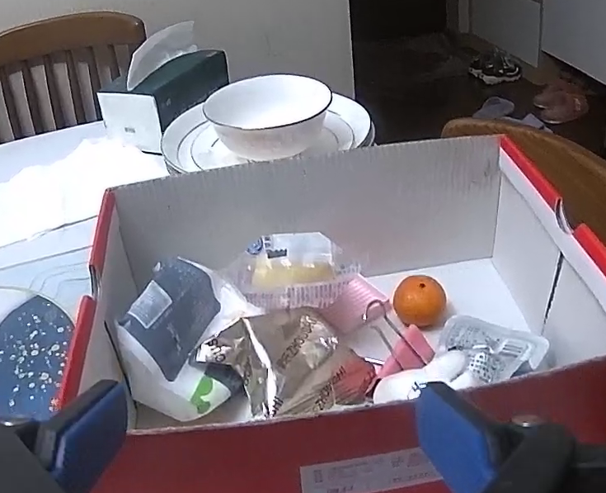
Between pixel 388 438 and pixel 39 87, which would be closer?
pixel 388 438

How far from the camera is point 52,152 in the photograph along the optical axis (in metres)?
0.706

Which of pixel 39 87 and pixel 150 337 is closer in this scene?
pixel 150 337

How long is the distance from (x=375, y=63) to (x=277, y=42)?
158.5 centimetres

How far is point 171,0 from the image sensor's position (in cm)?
130.7

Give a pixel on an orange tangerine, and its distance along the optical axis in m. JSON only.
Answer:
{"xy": [419, 301], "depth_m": 0.408}

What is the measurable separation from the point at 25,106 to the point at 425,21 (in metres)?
2.454

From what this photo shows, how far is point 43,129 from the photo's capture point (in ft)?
4.481

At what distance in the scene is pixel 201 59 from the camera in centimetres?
69.8

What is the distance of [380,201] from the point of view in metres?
0.433

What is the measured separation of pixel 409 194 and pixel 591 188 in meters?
0.215

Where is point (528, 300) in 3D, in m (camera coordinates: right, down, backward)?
(0.157, 0.037, -0.408)

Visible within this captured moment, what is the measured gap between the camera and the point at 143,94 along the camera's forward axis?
631mm

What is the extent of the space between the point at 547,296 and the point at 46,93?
4.174ft

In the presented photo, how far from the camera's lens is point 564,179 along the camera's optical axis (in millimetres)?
559

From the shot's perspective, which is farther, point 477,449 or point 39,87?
point 39,87

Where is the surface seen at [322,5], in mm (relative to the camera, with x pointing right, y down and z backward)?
(52, -584, -1415)

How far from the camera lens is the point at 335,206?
1.414 feet
